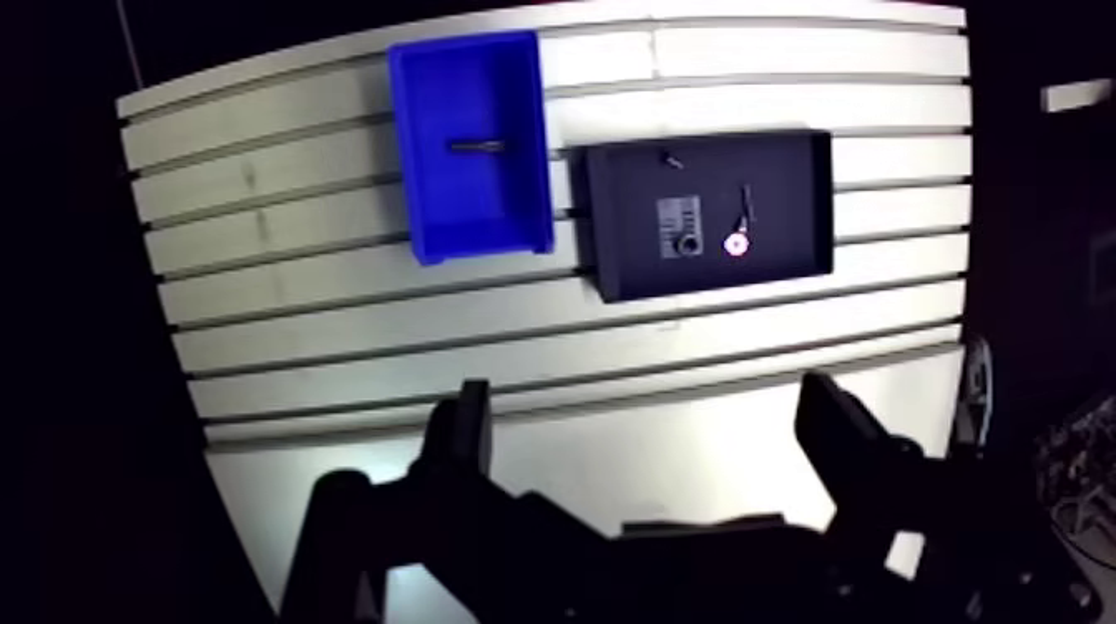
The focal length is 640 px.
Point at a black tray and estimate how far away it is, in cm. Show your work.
Location: (788, 173)
Opposite edges: (698, 137), (708, 290)
Span in the image = sqrt((708 - 698)**2 + (290 - 137)**2) = 153 px
Physical span ~ 13.1 cm
Distance = focal length * physical span / span in the image = 640 * 13.1 / 153 = 54.8 cm
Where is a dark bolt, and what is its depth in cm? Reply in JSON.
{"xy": [477, 146], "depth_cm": 48.4}
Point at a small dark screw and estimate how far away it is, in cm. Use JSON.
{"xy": [741, 206], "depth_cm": 51.5}
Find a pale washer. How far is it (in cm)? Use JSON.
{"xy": [734, 244], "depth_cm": 52.3}
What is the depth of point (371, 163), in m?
0.495
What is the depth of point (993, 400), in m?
1.668
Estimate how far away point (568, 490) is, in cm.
60.0
